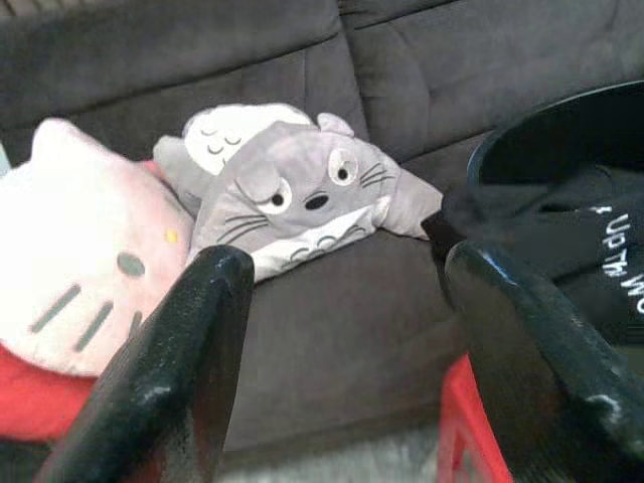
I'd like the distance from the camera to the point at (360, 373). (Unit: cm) 60.1 cm.
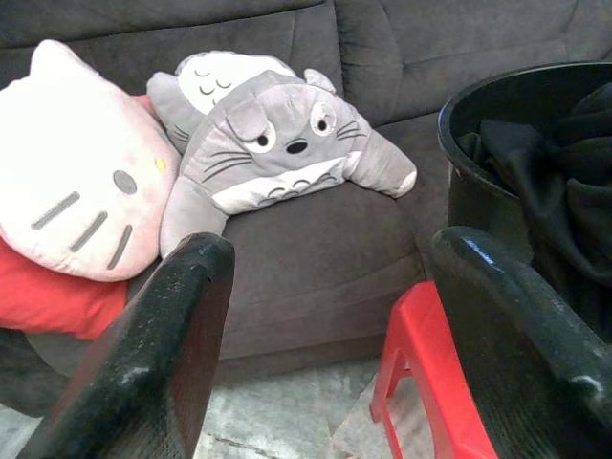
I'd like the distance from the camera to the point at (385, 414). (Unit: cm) 77.2 cm.
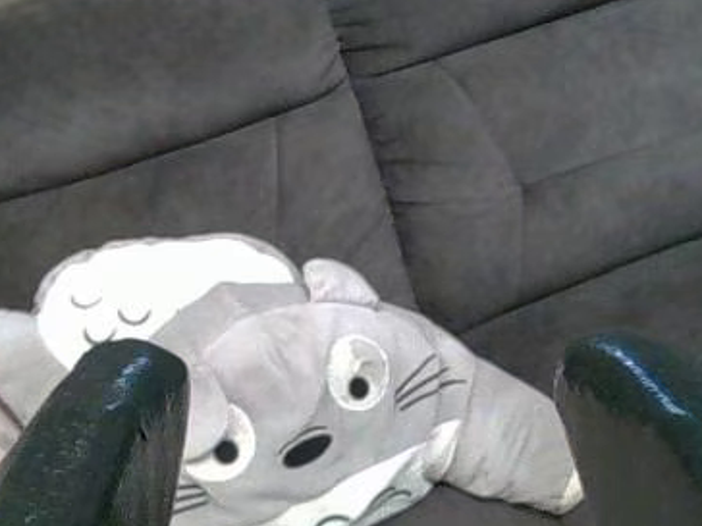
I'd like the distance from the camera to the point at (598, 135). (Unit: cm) 88.8 cm.
